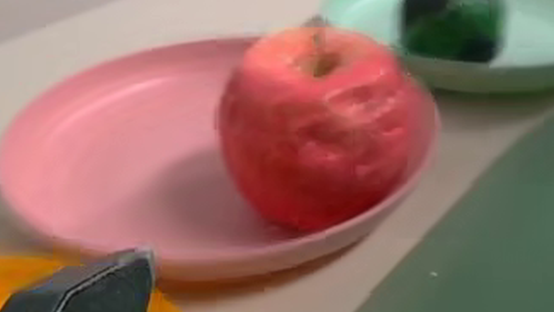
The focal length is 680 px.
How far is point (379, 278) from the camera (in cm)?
25.1
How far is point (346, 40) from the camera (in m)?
0.263
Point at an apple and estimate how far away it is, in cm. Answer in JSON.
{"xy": [321, 127], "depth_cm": 23.6}
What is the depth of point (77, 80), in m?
0.340
